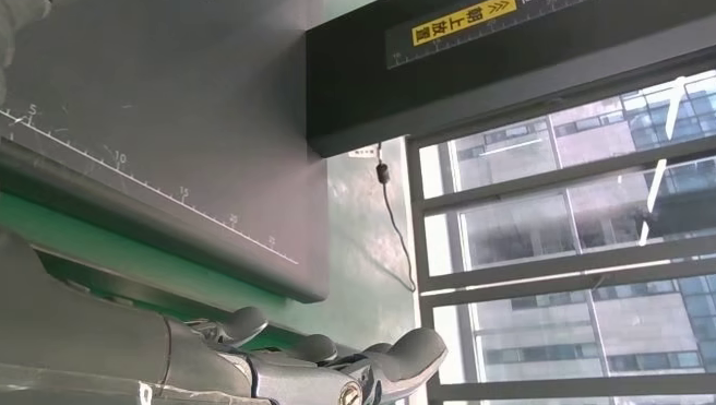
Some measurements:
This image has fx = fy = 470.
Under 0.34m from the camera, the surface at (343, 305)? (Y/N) N.
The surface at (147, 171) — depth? About 0.261m.
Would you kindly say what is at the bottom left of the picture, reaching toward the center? A grey robotic hand
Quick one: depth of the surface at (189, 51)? About 0.319m.
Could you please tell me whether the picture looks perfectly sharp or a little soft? The picture looks a little soft, with fine details slightly blurred.
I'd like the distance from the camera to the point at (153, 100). About 0.277m.
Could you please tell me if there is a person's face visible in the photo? No, there is no person's face visible in the photo.
